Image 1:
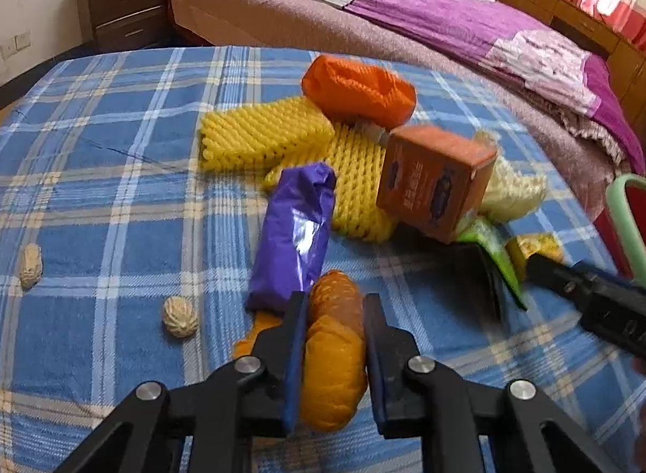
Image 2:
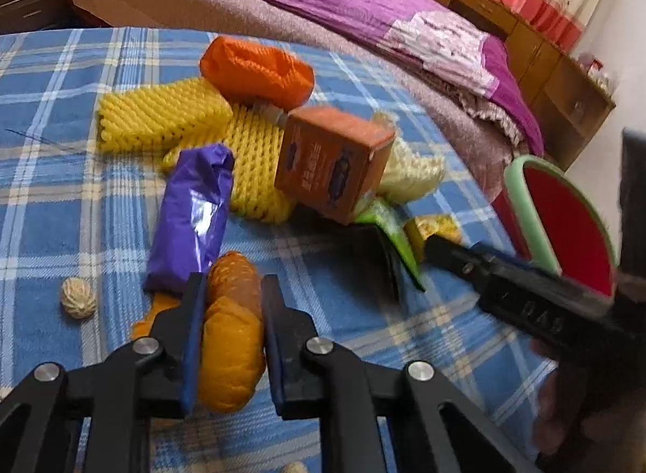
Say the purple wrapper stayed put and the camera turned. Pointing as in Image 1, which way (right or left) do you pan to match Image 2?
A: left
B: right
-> B
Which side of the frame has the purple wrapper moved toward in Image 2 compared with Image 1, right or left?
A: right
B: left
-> B
